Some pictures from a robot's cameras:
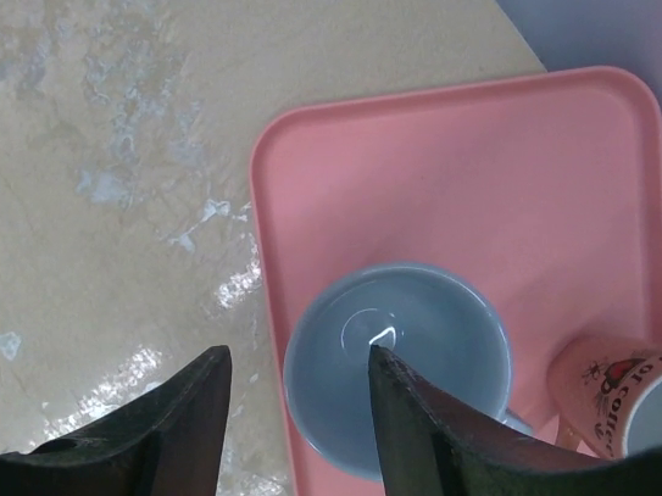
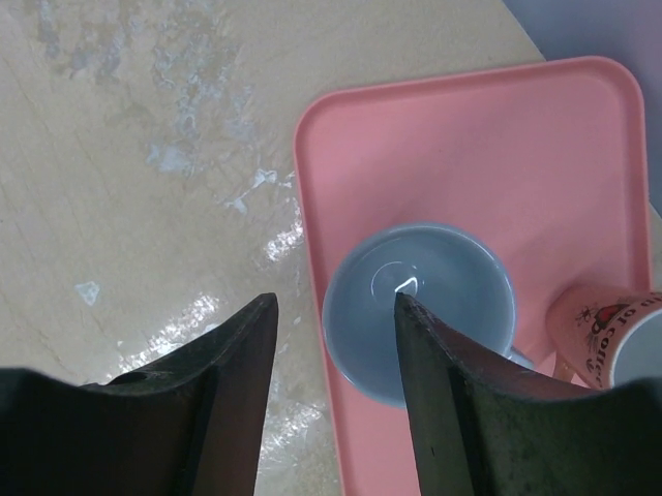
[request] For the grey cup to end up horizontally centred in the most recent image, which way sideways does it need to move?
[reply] Left
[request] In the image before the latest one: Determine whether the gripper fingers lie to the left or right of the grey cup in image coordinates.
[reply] Left
